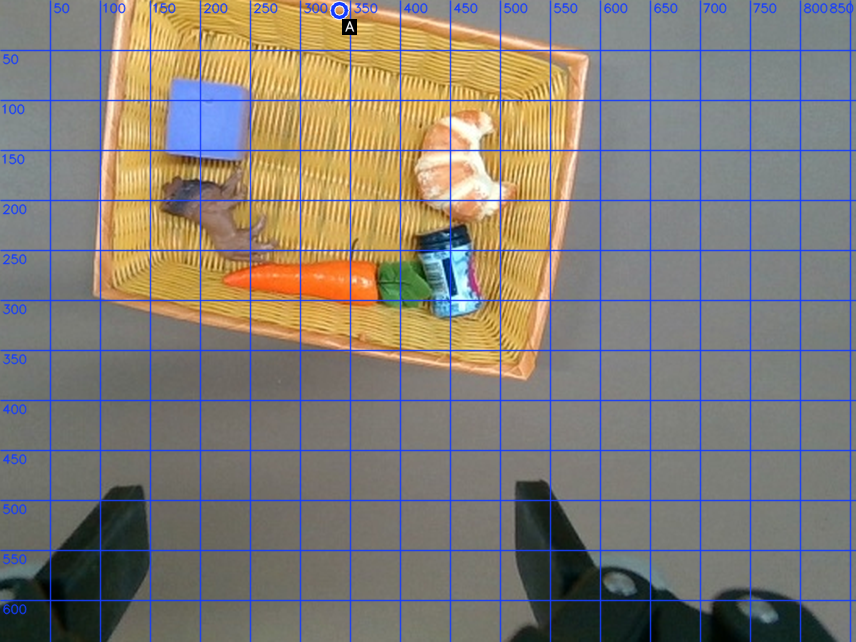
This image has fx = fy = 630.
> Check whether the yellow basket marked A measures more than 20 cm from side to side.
Yes
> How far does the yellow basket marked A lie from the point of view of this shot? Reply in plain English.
From where the picture was taken, the yellow basket marked A is about 50.4 cm away.
